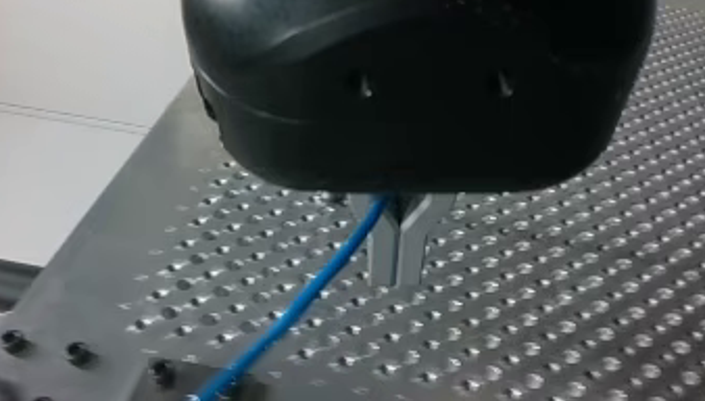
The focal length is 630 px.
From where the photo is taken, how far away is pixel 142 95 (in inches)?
60.56

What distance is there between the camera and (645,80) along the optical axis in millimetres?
581

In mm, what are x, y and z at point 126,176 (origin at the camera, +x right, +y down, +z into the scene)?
(-140, -15, 394)

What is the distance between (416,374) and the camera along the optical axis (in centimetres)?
29.9

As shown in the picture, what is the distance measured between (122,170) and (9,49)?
1349 millimetres

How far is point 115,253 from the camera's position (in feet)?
1.118

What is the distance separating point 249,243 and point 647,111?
0.362 meters

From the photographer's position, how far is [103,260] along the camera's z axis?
0.336 metres

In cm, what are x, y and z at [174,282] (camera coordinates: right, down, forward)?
(-9.3, 4.3, 32.8)

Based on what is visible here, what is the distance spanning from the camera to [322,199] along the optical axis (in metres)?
0.399

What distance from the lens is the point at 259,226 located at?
0.371 meters

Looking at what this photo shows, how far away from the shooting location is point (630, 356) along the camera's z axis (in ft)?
1.058

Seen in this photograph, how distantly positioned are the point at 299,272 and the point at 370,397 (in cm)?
8.6

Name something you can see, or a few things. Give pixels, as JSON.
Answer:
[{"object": "blue cable", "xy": [288, 316]}]

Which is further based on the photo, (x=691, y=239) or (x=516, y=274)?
(x=691, y=239)

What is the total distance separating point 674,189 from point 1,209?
1.341 m

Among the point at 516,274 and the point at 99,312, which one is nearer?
the point at 99,312

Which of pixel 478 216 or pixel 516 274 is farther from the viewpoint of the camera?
pixel 478 216
